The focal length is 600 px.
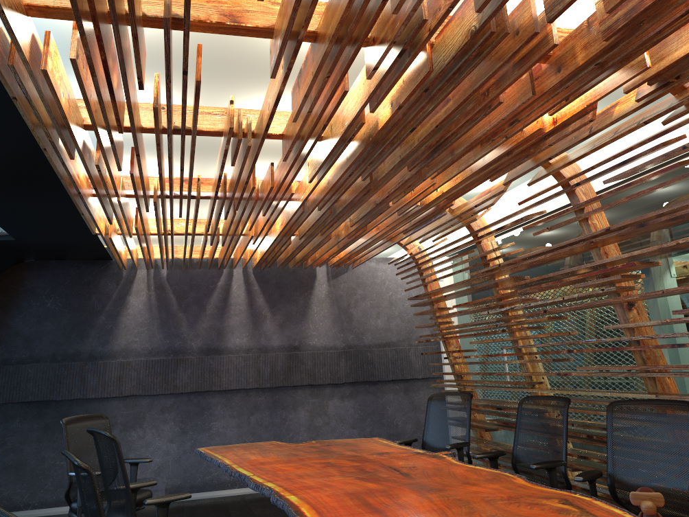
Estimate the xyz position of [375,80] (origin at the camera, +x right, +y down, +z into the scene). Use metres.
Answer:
(0.16, -0.92, 3.03)

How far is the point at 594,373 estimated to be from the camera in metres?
4.87

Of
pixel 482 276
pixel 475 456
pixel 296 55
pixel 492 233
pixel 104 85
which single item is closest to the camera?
pixel 296 55

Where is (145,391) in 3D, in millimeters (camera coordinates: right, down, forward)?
(-2605, 1709, 8251)

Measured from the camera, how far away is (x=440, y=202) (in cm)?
574

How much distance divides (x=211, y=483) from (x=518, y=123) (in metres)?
6.57

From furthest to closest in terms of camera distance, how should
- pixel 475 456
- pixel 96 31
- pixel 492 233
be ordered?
pixel 492 233 → pixel 475 456 → pixel 96 31

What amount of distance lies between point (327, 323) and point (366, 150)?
5.21m

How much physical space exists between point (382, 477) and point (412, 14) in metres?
3.10

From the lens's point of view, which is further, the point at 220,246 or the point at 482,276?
the point at 220,246

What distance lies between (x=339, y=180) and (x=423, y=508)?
2.31 meters

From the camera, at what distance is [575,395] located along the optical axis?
6.76 m

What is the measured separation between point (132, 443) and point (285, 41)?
22.7 ft

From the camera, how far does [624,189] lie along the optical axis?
13.1 ft

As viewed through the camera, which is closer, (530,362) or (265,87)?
(265,87)

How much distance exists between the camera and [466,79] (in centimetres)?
322

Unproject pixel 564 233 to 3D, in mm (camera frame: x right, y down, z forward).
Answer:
(2467, -287, 6778)

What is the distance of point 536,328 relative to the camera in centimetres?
557

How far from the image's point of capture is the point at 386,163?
179 inches

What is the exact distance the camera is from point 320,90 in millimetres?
3046

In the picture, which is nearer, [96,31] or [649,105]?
[96,31]

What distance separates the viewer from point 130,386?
821 cm

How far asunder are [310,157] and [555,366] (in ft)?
13.6
